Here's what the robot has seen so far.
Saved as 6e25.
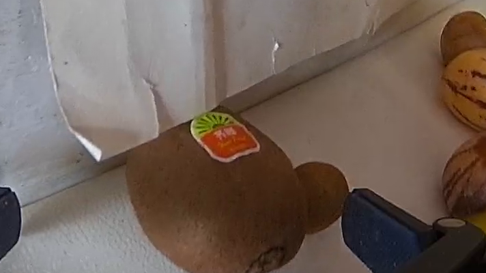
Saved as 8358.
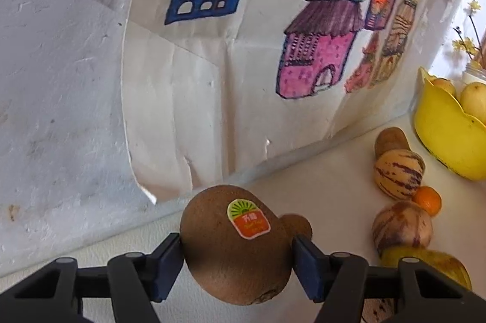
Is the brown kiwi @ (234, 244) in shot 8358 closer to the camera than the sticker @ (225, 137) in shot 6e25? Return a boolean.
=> true
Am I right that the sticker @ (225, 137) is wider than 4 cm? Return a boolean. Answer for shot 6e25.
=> false
